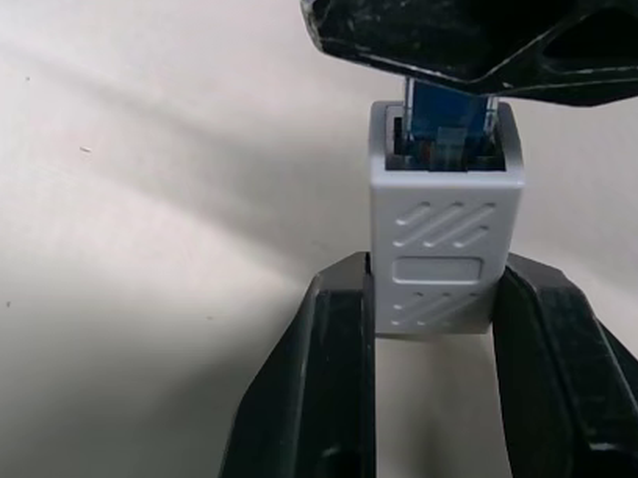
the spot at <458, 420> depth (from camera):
93mm
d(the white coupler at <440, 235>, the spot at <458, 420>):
31mm
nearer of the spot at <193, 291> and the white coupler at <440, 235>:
the white coupler at <440, 235>
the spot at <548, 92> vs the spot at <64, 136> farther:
the spot at <64, 136>
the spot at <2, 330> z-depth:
104mm
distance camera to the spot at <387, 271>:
88mm
